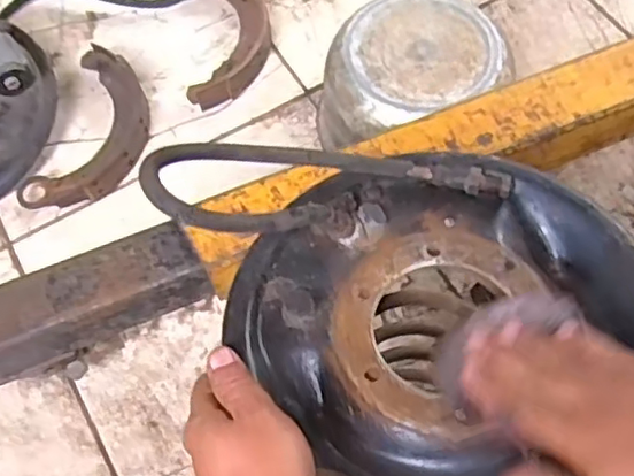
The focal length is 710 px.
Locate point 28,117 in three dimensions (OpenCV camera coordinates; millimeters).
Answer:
(-341, -141, 851)

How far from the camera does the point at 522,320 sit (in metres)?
0.430

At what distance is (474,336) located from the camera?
425mm

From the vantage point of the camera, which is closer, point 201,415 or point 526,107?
point 201,415

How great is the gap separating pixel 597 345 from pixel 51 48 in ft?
2.687

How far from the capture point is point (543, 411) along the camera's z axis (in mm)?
382

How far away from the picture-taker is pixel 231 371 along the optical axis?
1.328ft

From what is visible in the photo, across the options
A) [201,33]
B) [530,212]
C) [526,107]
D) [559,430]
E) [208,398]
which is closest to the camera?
[559,430]

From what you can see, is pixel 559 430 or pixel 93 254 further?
pixel 93 254

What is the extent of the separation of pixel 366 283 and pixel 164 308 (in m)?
0.265

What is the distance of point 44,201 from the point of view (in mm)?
842

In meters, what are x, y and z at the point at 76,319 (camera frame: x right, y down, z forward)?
(-0.207, 0.070, 0.611)

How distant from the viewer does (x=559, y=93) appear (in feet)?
2.258

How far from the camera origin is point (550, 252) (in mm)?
481

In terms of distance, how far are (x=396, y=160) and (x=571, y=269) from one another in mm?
139

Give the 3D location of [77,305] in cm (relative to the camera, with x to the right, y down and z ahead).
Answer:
(-20.6, 5.8, 61.3)

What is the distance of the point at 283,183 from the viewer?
0.659m

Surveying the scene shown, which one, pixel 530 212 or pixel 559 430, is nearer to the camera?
pixel 559 430

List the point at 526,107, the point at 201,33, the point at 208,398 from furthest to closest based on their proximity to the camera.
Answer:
the point at 201,33, the point at 526,107, the point at 208,398

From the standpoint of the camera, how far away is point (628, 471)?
1.086ft

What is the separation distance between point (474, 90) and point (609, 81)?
0.130m

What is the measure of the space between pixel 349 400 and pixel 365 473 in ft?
0.140

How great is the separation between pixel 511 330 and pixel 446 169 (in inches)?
4.95
